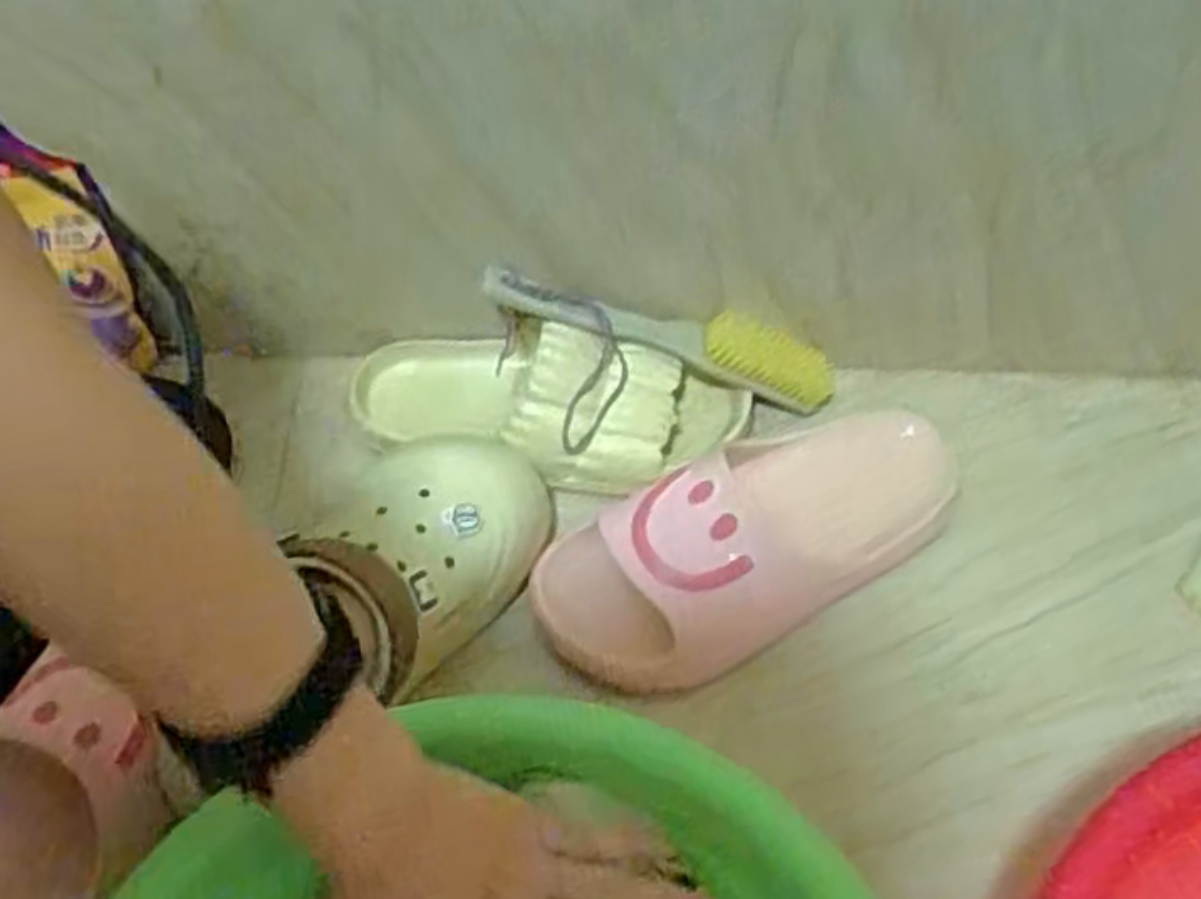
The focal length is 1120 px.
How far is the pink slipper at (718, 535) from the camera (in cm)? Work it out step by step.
Edges: (554, 650), (941, 438)
Physical span across the line of sight ≈ 25.4 cm
Apparent span = sqrt((941 - 554)^2 + (650 - 438)^2) = 441 px
Depth = focal length * physical span / apparent span = 1120 * 25.4 / 441 = 64.5 cm
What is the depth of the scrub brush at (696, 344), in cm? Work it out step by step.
Edges: (486, 269), (835, 391)
Physical span across the line of sight ≈ 22.5 cm
Apparent span = sqrt((835 - 486)^2 + (391 - 269)^2) = 370 px
Depth = focal length * physical span / apparent span = 1120 * 22.5 / 370 = 68.1 cm
